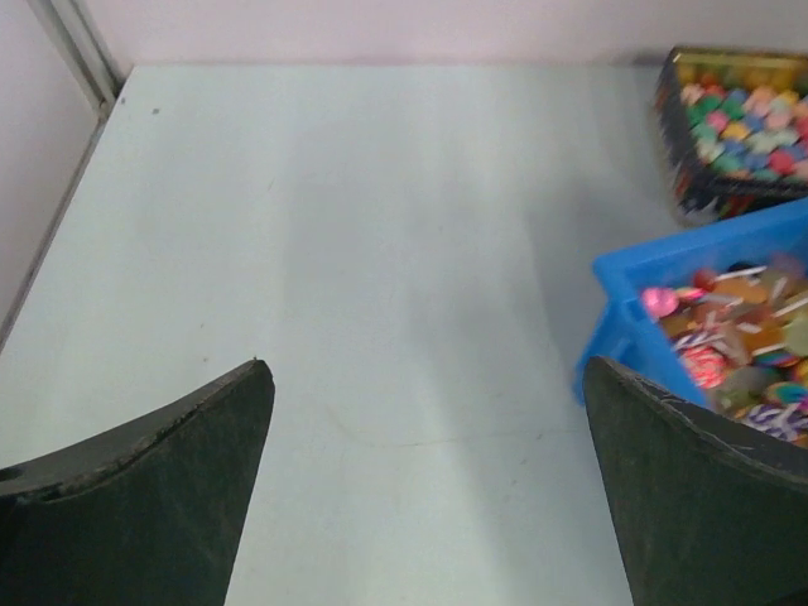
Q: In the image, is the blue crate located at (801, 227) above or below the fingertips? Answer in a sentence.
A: The blue crate located at (801, 227) appears above the fingertips in the image.
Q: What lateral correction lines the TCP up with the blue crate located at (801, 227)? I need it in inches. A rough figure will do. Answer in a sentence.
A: The lateral shift required before the jaws line up with the blue crate is 9 inches to the right.
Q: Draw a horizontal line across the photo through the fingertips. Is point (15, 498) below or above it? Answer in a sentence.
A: In the photo, point (15, 498) is below the fingertips.
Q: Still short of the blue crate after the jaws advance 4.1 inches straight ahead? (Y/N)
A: Y
